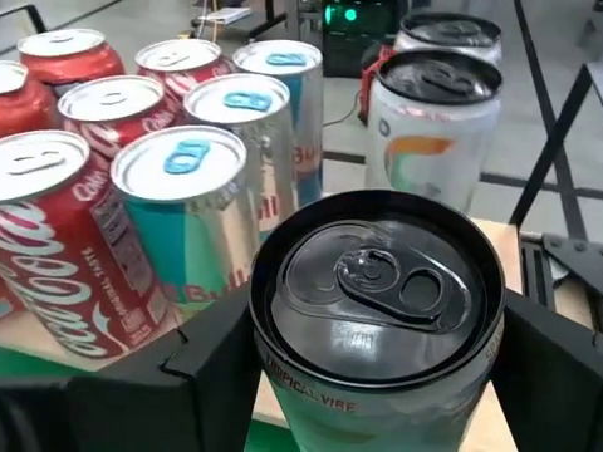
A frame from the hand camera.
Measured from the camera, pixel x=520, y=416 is 0.080 meters away.
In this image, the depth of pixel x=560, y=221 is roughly 1.358 meters.
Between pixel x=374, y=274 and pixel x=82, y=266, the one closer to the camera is pixel x=374, y=274.
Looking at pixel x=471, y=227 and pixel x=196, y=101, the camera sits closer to pixel x=471, y=227.
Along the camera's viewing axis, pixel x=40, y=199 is 0.175 meters out.
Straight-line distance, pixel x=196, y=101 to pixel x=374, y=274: 0.155 meters.
